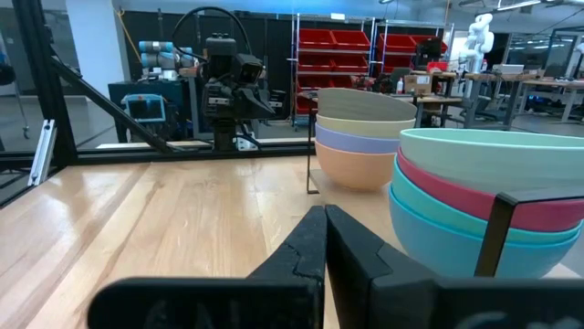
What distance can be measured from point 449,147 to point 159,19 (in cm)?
344.5

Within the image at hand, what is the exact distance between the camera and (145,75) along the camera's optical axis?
2.64 metres

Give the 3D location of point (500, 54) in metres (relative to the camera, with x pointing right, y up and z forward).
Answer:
(3.745, 2.016, 5.275)

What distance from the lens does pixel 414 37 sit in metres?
4.75

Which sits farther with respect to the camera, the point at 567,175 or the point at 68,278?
the point at 68,278

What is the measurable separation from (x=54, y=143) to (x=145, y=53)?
2309 millimetres

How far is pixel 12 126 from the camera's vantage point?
141.27 inches

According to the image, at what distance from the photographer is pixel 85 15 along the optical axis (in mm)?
3213

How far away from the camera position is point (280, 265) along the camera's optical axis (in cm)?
6.3

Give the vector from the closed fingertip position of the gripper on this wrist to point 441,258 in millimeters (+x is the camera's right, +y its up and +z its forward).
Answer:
(101, -51, 112)

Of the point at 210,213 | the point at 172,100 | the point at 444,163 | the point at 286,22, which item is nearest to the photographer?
the point at 444,163

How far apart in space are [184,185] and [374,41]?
15.305ft

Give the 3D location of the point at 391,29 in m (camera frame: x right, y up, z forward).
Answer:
(1.589, 2.194, 4.723)

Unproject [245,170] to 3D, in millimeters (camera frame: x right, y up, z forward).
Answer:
(-107, -10, 670)

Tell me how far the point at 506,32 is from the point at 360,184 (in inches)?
255.95

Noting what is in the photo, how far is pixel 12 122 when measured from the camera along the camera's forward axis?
12.223 feet

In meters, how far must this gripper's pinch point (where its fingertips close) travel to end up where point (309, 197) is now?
0.43

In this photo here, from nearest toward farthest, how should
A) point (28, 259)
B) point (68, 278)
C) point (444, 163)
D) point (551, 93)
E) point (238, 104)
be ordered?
point (444, 163), point (68, 278), point (28, 259), point (238, 104), point (551, 93)

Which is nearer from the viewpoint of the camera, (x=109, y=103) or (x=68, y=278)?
(x=68, y=278)

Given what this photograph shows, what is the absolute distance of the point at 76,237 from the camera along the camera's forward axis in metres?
0.41

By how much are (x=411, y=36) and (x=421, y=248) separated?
5.33m

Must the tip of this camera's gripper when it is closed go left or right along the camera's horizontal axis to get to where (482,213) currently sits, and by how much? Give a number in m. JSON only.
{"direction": "right", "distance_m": 0.113}

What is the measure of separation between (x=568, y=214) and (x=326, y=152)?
0.28 meters

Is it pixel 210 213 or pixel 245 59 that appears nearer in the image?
pixel 210 213

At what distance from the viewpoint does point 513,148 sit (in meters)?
0.18

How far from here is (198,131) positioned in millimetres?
2838

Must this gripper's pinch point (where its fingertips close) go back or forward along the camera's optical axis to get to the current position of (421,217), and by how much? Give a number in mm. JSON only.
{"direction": "forward", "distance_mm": 118}
